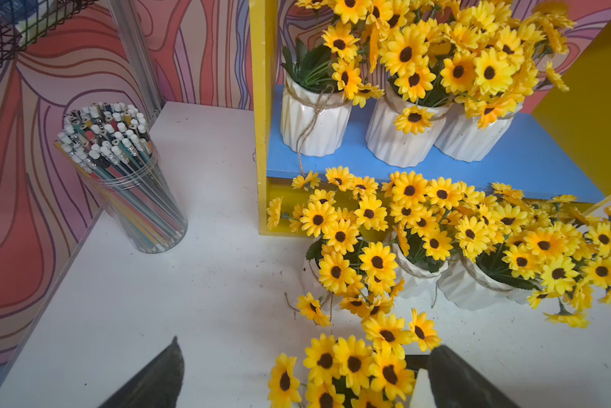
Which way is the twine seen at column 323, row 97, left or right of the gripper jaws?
Right!

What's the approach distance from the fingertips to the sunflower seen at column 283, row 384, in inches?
Close to 2.4 inches.

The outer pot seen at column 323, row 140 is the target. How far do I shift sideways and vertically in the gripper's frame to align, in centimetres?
Shift 2.5 centimetres to the right and 2.6 centimetres up.

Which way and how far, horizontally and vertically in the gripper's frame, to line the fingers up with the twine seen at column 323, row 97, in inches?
The alignment correction needed for the twine seen at column 323, row 97 in the gripper's own frame is 0.8 inches to the right and 2.9 inches up.

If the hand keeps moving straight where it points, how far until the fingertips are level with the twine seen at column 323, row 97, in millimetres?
Estimated 239 millimetres.

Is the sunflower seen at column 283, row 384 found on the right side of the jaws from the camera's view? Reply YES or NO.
NO.

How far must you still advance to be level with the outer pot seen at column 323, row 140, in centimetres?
About 26.1 centimetres along the axis.

